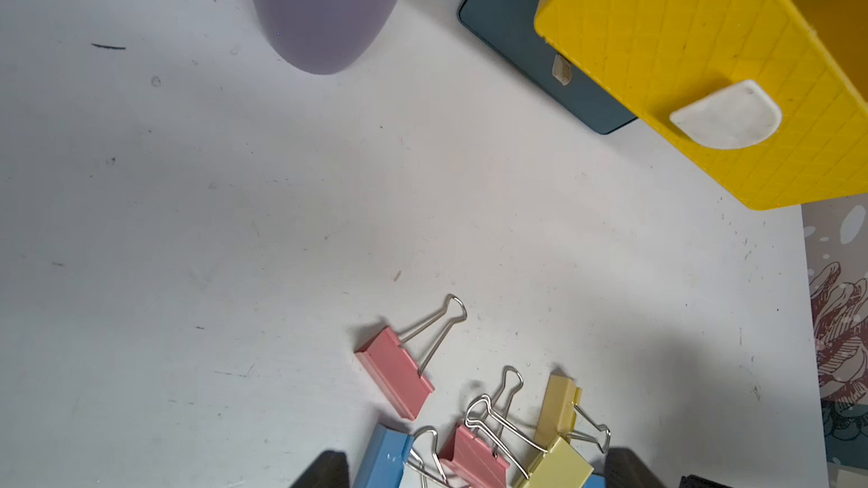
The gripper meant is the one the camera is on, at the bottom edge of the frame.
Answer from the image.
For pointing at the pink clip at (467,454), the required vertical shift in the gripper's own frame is down.
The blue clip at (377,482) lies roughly 15.9 centimeters from the fingertips.
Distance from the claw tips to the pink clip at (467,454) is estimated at 17.4 centimeters.
